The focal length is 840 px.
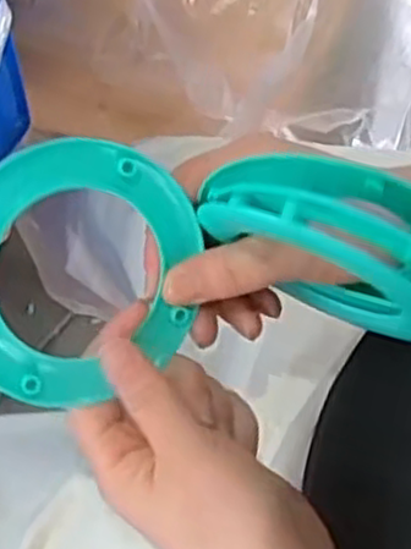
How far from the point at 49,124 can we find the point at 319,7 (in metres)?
0.61

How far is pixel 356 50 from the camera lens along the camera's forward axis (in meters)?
0.56

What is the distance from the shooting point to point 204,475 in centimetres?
32.8

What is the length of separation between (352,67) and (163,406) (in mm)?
322

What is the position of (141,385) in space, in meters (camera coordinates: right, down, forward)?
(-0.026, 0.043, 0.341)

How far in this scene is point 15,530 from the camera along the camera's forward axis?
1.635ft

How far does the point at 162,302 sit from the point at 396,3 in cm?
29.9

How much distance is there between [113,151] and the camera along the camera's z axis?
1.086ft

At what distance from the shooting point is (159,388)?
342mm

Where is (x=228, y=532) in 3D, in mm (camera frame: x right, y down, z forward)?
(7, 92, 324)

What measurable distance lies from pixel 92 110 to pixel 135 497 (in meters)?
0.76

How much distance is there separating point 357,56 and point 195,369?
296 mm

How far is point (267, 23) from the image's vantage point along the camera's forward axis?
0.58m

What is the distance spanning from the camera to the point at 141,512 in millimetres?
335

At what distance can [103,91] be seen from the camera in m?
0.99

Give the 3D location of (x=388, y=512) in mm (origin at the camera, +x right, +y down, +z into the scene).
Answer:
(70, 91, 352)

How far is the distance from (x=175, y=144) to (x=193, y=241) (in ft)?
1.19

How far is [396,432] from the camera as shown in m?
0.36
